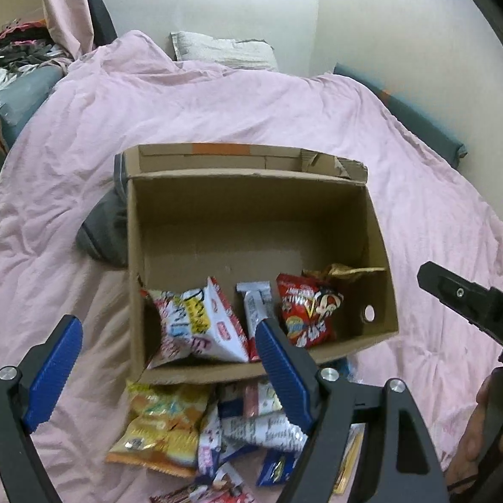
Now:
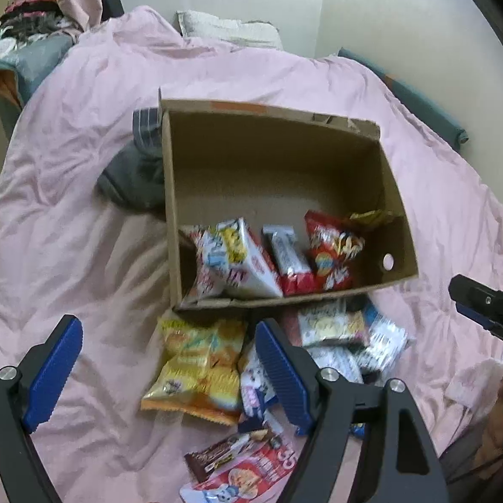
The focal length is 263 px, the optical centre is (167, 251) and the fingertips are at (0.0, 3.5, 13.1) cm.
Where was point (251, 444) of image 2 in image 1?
[210, 492]
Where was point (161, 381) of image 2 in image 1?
[126, 437]
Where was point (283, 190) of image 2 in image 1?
[261, 242]
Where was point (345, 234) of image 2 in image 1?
[320, 293]
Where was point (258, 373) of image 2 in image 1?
[217, 434]
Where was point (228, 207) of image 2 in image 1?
[202, 265]
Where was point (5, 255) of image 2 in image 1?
out of view
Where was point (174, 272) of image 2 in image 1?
[137, 343]
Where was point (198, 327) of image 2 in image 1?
[160, 392]
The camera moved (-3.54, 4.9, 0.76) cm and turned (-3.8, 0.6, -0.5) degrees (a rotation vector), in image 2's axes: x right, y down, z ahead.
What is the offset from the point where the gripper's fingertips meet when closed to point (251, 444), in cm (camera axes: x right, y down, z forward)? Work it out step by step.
In image 1: (210, 492)
Lens distortion: too large to triangulate
Depth by eye ~ 17.1 cm
Right of the camera ~ 7.1 cm
Down from the camera ~ 16.5 cm
Offset = (right, down, depth) - fingertips = (7.1, 16.5, 17.1) - (0.0, 3.5, 13.1) = (7.1, 13.0, 4.0) cm
Would the fingertips close on that exact spot? no
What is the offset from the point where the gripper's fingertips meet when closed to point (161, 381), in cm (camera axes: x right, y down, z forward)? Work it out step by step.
In image 1: (126, 437)
Lens distortion: too large to triangulate
Depth by eye ~ 19.0 cm
Right of the camera ~ -0.5 cm
Down from the camera ~ 10.3 cm
Offset = (right, down, depth) - fingertips = (-0.5, 10.3, 19.0) - (0.0, 3.5, 13.1) = (-0.5, 6.8, 5.9) cm
Would the fingertips close on that exact spot? no
